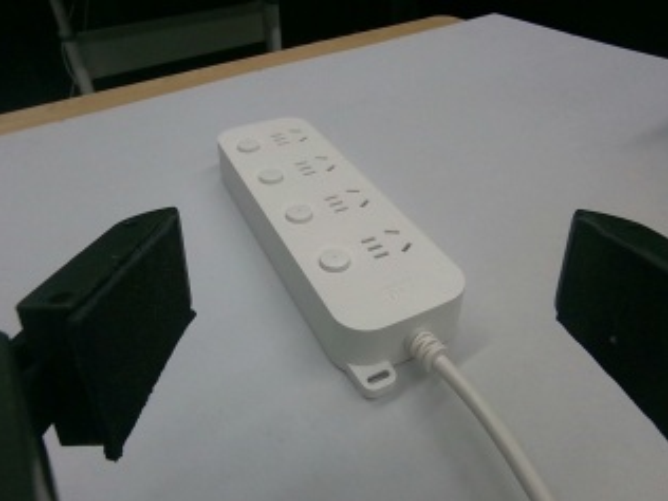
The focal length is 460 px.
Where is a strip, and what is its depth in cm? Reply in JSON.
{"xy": [337, 231], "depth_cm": 24.1}
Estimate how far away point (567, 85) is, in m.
0.48
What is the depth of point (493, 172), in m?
0.35
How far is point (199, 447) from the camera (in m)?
0.18
